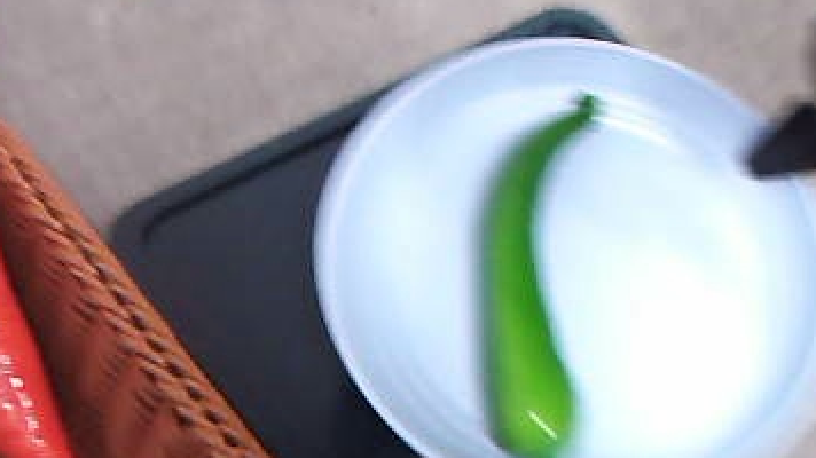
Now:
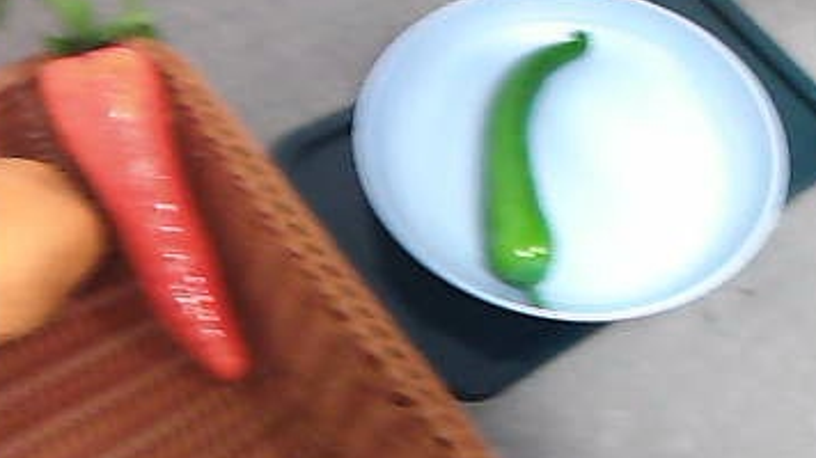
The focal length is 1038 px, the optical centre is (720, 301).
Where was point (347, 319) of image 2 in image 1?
[193, 425]
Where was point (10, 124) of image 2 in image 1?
out of view
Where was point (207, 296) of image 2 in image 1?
[32, 400]
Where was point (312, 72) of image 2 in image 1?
[165, 132]
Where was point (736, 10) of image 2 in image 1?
hidden
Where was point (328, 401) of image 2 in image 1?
out of view
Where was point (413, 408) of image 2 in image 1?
out of view
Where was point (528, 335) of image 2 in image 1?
hidden
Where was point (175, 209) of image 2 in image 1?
out of view
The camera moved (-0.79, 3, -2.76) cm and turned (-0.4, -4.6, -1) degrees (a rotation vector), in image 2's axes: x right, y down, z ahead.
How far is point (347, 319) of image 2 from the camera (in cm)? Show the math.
Same point in image 1: (193, 425)
Lens distortion: small
Corrected for the turn = (193, 425) rotated by (0.4, 4.6, 1) degrees = (292, 405)
Disparity in y = 405 - 319 = 86 px
Pixels from centre = 405 - 301 = 104 px
Depth = (focal length * move down - pixels from centre * move ahead) / disparity = (1038 * 3 - 104 * (-2.76)) / 86 = (3114 - (-287.04)) / 86 = 3401.04 / 86 = 39.5 cm
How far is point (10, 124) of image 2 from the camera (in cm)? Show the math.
Same point in image 1: out of view, so can't triangulate
Depth by eye ~ 41.2 cm
